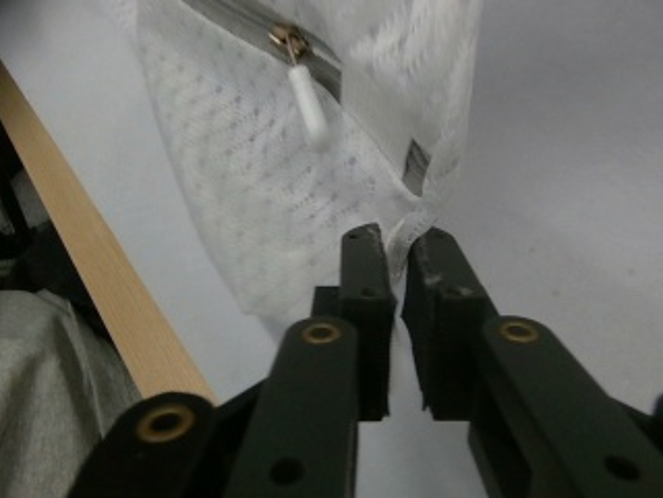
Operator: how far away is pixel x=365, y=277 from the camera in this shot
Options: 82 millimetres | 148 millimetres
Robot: 82 millimetres
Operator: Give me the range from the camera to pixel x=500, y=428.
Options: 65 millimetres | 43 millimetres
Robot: 65 millimetres
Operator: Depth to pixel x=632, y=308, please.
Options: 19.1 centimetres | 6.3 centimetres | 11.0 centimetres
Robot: 11.0 centimetres
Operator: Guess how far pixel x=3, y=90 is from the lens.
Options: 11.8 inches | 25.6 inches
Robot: 11.8 inches
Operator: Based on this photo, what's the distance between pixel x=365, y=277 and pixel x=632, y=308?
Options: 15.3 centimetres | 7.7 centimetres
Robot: 7.7 centimetres
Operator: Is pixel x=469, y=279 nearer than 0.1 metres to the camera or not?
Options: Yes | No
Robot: Yes
